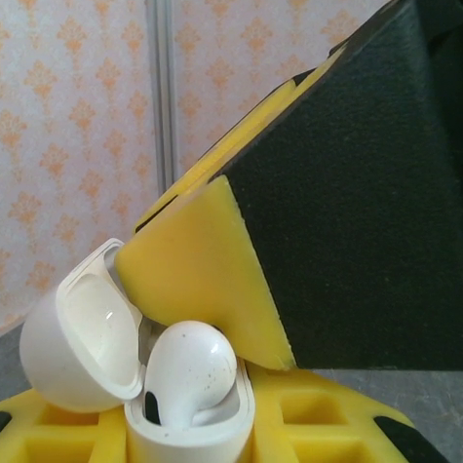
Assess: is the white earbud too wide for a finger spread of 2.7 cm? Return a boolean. false
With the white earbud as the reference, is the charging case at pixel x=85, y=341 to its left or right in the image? left
